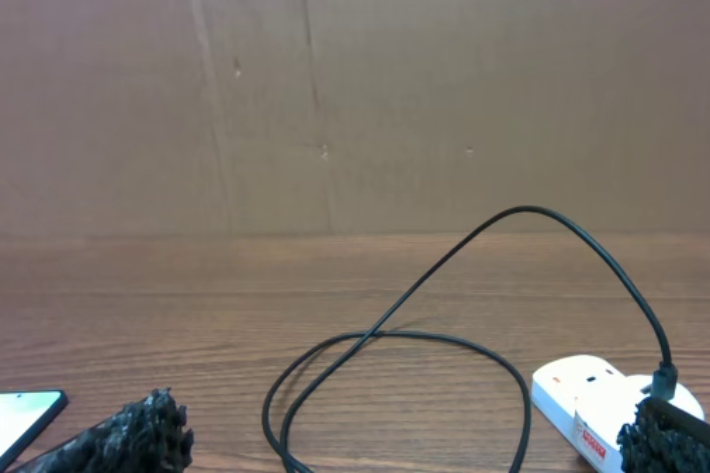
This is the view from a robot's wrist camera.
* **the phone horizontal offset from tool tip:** 0.307 meters left
